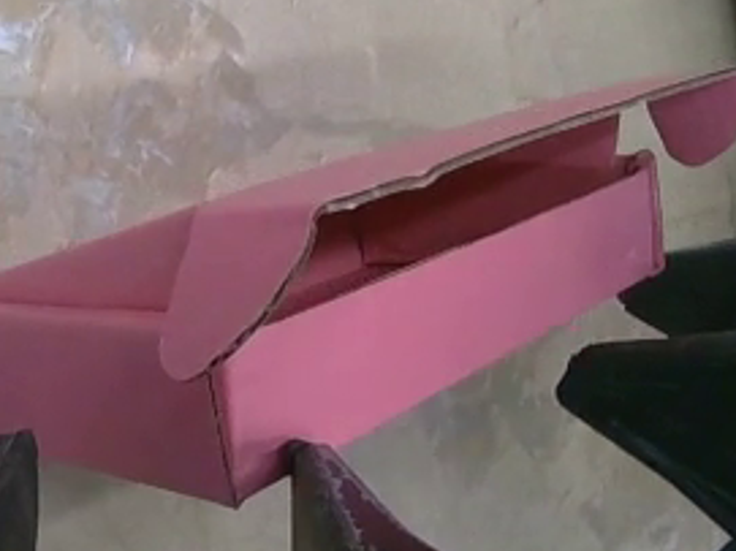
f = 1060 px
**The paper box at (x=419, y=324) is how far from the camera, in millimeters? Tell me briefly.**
167 millimeters, roughly.

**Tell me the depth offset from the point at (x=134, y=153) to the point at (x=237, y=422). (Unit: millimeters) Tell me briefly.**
Just about -92 millimeters.

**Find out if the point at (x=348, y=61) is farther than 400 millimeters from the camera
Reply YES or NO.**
NO

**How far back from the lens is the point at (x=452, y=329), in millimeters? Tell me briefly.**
Maybe 174 millimeters.

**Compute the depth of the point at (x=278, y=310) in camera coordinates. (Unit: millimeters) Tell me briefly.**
Depth: 149 millimeters.

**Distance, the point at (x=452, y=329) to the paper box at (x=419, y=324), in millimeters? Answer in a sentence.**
That's roughly 9 millimeters.

